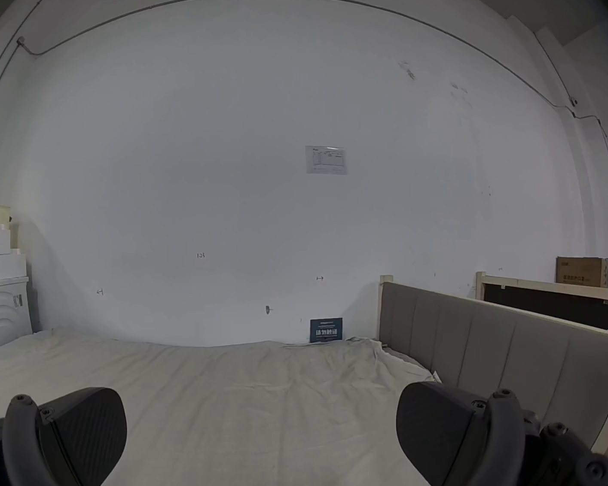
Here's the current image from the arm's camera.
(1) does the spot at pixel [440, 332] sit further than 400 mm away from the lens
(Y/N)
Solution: Y
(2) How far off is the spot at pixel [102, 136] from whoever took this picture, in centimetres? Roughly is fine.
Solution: About 108 cm
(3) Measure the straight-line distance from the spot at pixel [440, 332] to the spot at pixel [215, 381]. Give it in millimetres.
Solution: About 786 mm
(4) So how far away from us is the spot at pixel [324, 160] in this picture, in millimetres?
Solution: About 1298 mm
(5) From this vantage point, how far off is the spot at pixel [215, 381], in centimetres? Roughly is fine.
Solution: About 71 cm
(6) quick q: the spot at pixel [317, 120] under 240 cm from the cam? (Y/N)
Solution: Y
